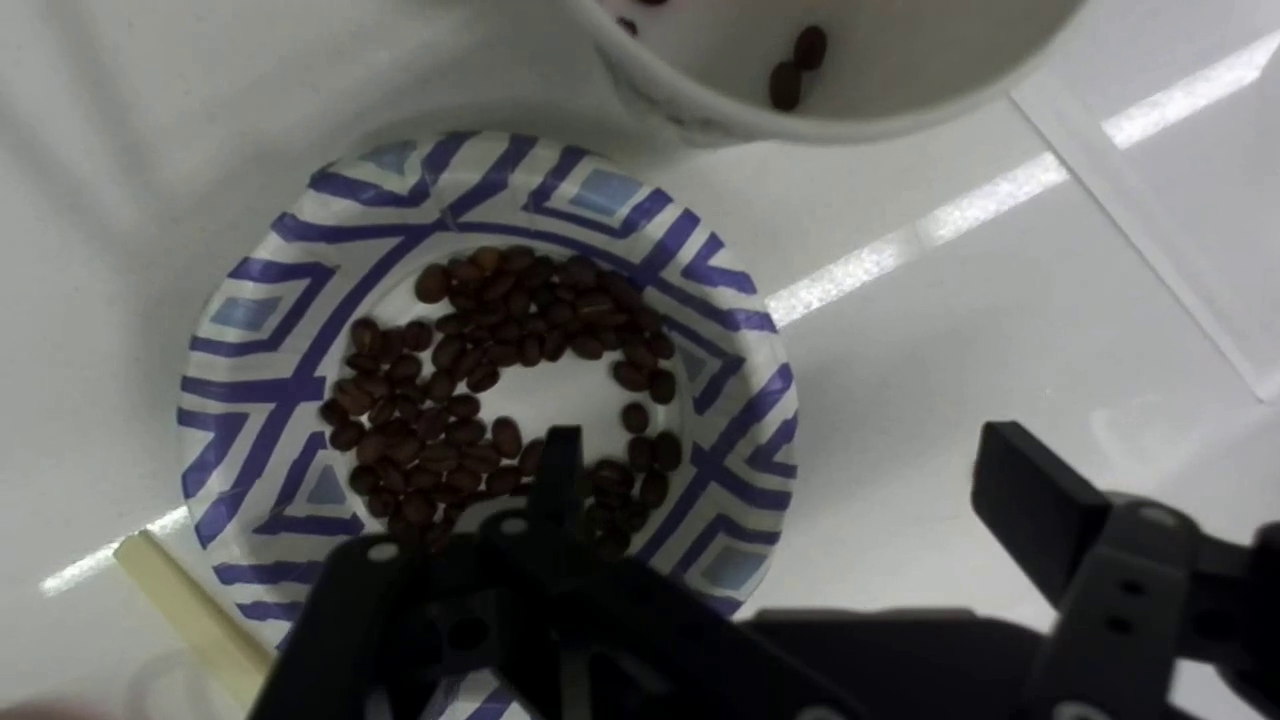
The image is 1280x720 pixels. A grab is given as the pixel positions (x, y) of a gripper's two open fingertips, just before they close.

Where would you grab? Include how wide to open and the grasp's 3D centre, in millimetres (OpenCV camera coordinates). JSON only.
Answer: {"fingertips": [[476, 120], [531, 401]], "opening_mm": 77, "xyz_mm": [-38, -27, 199]}

